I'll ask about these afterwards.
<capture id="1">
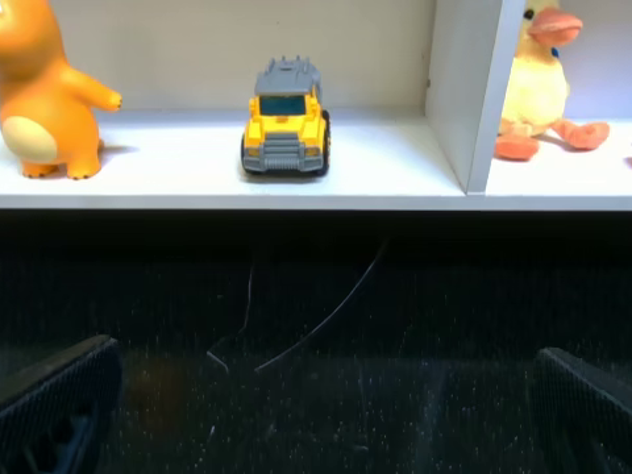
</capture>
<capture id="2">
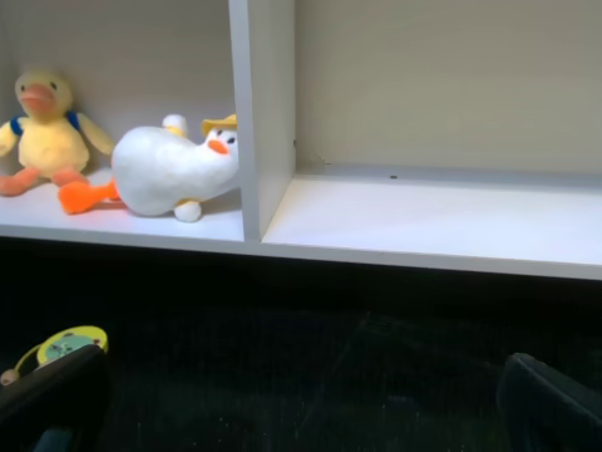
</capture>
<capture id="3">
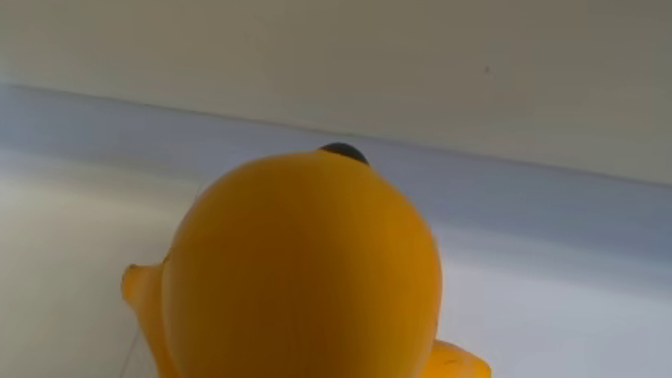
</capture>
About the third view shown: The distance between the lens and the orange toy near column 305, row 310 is 2.9 inches.
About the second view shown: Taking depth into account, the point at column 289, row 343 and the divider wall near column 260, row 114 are 7.4 inches apart.
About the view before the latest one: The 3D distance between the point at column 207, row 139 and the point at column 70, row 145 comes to 7.4 inches.
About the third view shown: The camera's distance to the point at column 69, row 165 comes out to 9.4 inches.
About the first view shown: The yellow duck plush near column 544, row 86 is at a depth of 13.2 inches.
